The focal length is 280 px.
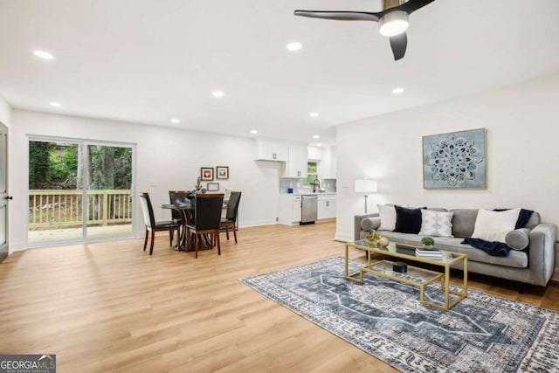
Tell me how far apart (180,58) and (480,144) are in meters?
3.97

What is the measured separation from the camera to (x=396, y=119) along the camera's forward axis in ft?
15.6

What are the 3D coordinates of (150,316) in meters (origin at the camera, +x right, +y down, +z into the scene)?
(-1.10, 1.12, 2.36)

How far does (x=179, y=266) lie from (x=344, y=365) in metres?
2.71

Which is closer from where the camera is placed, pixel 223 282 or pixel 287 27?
pixel 287 27

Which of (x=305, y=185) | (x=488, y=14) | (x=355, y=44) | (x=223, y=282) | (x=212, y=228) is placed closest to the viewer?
(x=488, y=14)

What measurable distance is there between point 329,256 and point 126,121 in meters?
4.78

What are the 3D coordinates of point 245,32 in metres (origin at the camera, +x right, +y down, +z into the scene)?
(-0.29, -1.31, 2.35)

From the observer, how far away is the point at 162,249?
4.78m

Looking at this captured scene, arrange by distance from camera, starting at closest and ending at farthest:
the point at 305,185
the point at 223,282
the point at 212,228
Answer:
the point at 223,282 → the point at 212,228 → the point at 305,185

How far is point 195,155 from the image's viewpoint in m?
6.56

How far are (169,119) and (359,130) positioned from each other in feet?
12.2

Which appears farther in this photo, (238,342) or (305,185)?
(305,185)

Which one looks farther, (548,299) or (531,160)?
(531,160)

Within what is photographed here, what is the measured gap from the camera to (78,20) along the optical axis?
2.16 meters

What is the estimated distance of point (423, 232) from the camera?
153 inches

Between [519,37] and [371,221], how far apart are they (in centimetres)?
271

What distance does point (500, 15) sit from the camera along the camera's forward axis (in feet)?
6.82

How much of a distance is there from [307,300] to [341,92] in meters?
2.70

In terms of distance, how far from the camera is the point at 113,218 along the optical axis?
18.7 feet

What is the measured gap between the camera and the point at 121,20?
2.16m

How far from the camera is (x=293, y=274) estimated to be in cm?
342

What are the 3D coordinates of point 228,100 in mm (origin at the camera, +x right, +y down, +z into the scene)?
(-775, -1312, 4184)
